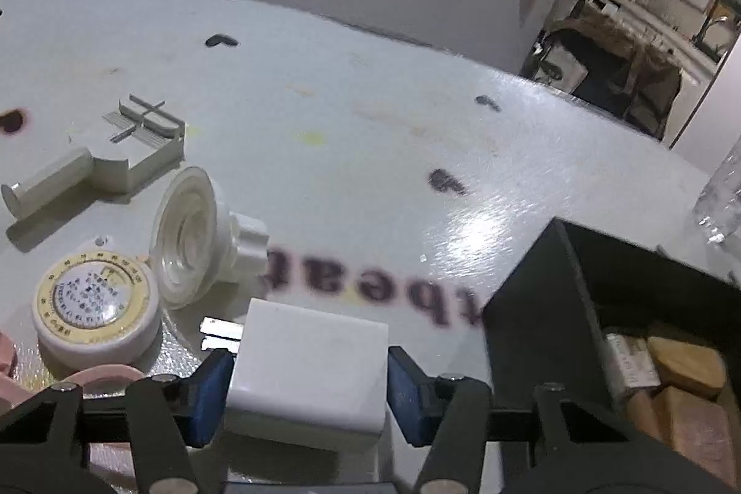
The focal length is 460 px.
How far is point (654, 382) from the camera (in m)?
0.19
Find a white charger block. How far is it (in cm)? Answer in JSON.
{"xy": [310, 362], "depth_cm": 14.2}
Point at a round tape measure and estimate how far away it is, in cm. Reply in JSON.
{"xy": [98, 316], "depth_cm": 15.2}
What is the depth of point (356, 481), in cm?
15.2
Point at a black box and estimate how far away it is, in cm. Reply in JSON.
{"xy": [556, 294], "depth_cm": 16.1}
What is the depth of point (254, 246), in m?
0.18
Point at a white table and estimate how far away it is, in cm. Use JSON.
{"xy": [372, 98], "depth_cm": 34.6}
